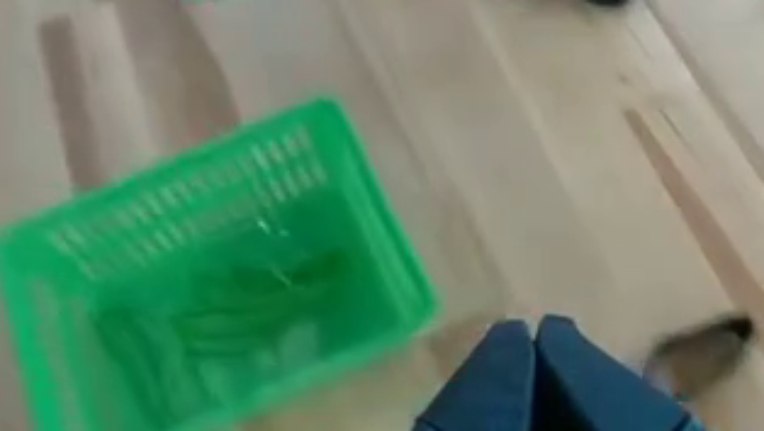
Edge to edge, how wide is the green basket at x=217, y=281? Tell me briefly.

The green basket at x=217, y=281 is roughly 5.9 inches across.

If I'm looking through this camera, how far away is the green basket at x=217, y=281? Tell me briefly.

The camera is separated from the green basket at x=217, y=281 by 14.2 inches.

